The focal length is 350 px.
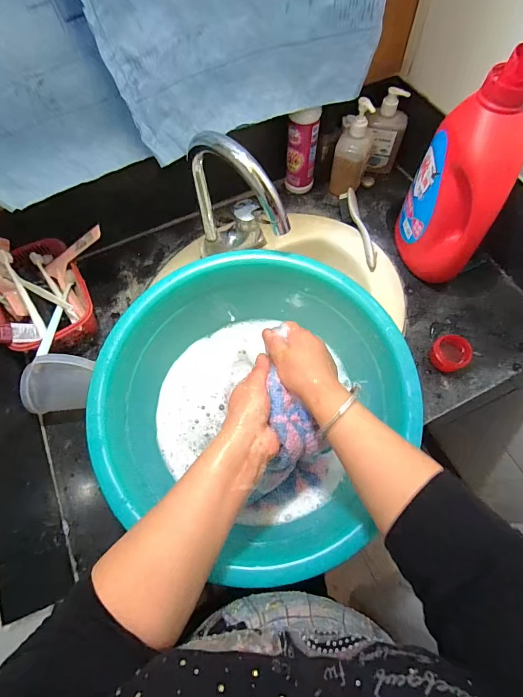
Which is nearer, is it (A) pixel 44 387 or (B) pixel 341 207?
(A) pixel 44 387

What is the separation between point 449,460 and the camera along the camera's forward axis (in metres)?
1.199

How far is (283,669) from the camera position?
20.8 cm

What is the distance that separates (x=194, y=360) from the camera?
1.795 ft

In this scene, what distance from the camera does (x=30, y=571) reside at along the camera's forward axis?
1.312 ft

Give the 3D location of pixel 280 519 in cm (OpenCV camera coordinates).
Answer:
(2.4, 21.9, 44.2)

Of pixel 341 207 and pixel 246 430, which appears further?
pixel 341 207

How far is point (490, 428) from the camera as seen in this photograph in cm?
97.4

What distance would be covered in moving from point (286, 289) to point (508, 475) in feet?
2.963

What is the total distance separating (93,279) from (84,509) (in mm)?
419

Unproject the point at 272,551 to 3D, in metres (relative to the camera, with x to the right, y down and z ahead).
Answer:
(0.012, 0.221, 0.375)

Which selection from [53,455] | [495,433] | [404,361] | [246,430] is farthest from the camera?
[495,433]

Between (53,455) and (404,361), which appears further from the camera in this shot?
(53,455)

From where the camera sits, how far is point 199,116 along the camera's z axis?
55.6 cm

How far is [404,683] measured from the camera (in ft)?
0.595

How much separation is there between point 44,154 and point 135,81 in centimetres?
16.5

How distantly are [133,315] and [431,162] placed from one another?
0.533 metres

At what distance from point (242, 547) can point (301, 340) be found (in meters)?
0.242

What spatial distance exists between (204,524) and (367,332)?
0.302m

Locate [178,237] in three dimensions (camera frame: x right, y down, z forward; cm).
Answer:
(-17.5, -23.3, 72.5)

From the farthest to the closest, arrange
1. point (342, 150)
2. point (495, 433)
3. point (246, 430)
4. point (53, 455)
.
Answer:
point (495, 433) > point (342, 150) > point (53, 455) > point (246, 430)

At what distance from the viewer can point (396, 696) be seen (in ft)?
0.577

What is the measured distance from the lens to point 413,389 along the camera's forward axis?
0.404 m
